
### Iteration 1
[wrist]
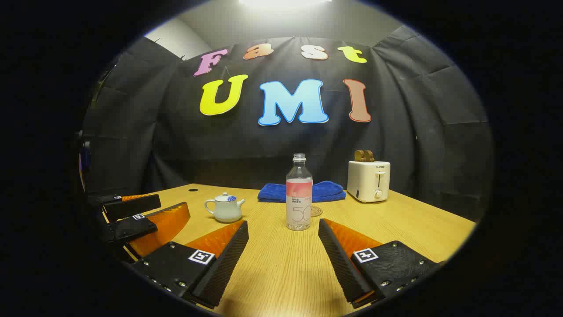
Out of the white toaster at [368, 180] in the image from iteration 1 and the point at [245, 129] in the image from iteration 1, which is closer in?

The white toaster at [368, 180] in the image from iteration 1.

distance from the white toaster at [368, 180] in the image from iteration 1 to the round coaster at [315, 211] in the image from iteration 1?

21.9 cm.


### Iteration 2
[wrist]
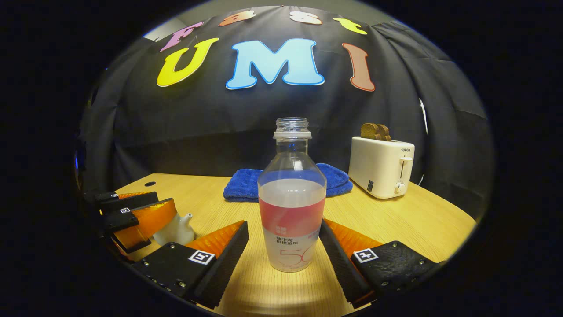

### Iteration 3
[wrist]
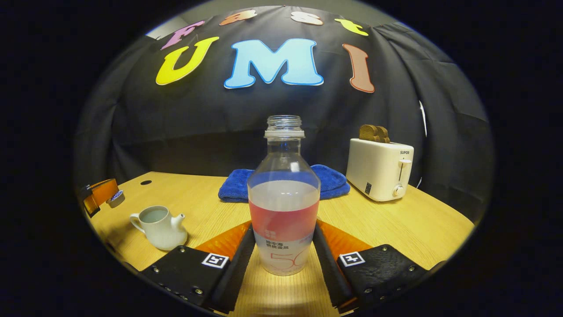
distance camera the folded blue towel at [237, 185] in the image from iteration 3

34.1 cm.


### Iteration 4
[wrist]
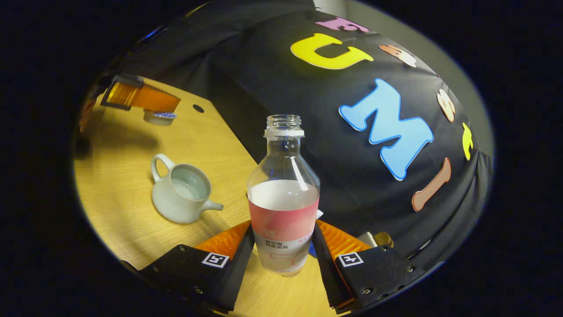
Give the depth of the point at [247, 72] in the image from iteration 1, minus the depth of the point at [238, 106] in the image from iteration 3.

25.9 cm.

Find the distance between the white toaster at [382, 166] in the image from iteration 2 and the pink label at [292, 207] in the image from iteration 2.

29.2 cm.


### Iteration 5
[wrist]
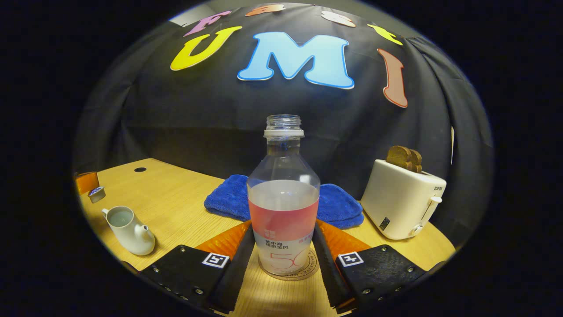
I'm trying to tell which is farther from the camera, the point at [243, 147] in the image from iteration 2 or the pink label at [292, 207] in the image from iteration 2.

The point at [243, 147] in the image from iteration 2.

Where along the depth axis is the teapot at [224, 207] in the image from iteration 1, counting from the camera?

30.7 cm.


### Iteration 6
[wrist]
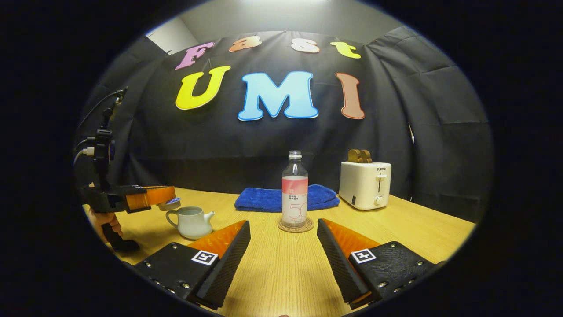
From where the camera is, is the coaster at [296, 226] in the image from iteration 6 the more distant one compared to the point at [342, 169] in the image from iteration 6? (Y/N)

N.

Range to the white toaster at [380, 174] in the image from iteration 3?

26.4 cm.

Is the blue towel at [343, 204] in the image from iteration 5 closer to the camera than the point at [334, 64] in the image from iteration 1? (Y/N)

Y.

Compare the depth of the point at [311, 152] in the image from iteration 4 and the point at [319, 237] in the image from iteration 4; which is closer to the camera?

The point at [319, 237] in the image from iteration 4.

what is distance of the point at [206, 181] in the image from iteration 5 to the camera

39.3 cm.

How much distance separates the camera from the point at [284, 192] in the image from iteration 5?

8.3 cm.

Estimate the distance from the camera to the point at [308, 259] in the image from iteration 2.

11.9 cm.

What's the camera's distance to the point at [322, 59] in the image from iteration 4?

39.3 cm.

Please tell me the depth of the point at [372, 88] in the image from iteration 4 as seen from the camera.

38.1 cm.

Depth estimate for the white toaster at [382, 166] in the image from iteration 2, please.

26.8 cm.

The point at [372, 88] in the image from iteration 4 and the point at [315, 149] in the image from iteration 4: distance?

37.4 cm.

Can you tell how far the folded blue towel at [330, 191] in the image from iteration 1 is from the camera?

51.0 cm.

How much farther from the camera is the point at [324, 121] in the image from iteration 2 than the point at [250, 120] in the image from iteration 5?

9.1 cm.

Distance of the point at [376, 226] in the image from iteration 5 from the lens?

24.1 cm.

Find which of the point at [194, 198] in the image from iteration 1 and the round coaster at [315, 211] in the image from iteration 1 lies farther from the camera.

The point at [194, 198] in the image from iteration 1.

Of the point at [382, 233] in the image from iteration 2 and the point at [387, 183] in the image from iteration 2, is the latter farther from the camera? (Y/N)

Y.

